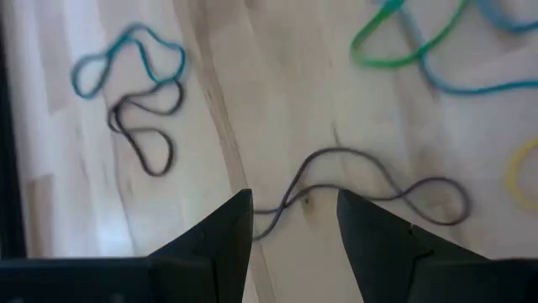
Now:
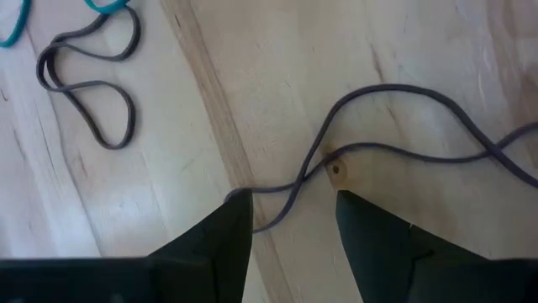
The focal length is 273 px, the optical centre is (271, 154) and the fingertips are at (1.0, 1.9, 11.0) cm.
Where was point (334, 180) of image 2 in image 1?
[305, 208]
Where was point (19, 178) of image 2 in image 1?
[80, 194]
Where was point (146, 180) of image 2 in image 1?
[176, 201]
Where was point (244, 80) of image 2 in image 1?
[249, 137]
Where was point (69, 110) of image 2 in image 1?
[125, 147]
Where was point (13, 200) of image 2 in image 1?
[73, 210]
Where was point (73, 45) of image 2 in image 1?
[134, 101]
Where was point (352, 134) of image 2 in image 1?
[318, 178]
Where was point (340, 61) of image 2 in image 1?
[312, 130]
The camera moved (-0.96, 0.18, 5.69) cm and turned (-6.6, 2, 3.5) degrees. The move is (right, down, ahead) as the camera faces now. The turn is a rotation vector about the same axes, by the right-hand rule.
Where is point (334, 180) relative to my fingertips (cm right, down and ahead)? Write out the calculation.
Same point in image 1: (305, 208)
Lens distortion: small
Without the rotation = (305, 208) rotated by (6.6, -2, -3.5) degrees = (297, 174)
Shift in x = 297 - 334 = -37 px
Pixels from centre = 297 - 271 = 26 px
Depth = (focal length * move right - pixels from centre * move ahead) / shift = (273 * (-0.96) - 26 * 5.69) / (-37) = (-262.08 - 147.94) / (-37) = -410.02 / (-37) = 11.1 cm
Right of the camera = (x - centre x) * depth / focal length = (334 - 271) * 11.1 / 273 = 2.6 cm
Down from the camera = (y - centre y) * depth / focal length = (180 - 154) * 11.1 / 273 = 1.1 cm
From the fingertips = (right, down, depth) - fingertips = (2.6, 1.1, 11.1) - (1.0, 1.9, 11.0) = (1.6, -0.8, 0.1) cm
Between the fingers? yes
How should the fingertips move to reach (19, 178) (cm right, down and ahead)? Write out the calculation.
Same point in image 1: (80, 194)
Lens distortion: small
Without the rotation = (80, 194) rotated by (6.6, -2, -3.5) degrees = (70, 175)
Shift in x = 70 - 19 = 51 px
Pixels from centre = 70 - 271 = -201 px
Depth = (focal length * move right - pixels from centre * move ahead) / shift = (273 * (-0.96) - (-201) * 5.69) / 51 = (-262.08 - (-1143.69)) / 51 = 881.61 / 51 = 17.3 cm
Right of the camera: about -16.2 cm
Down from the camera: about 1.6 cm
From the fingertips = (right, down, depth) - fingertips = (-16.2, 1.6, 17.3) - (1.0, 1.9, 11.0) = (-17.2, -0.3, 6.3) cm
Between the fingers? no
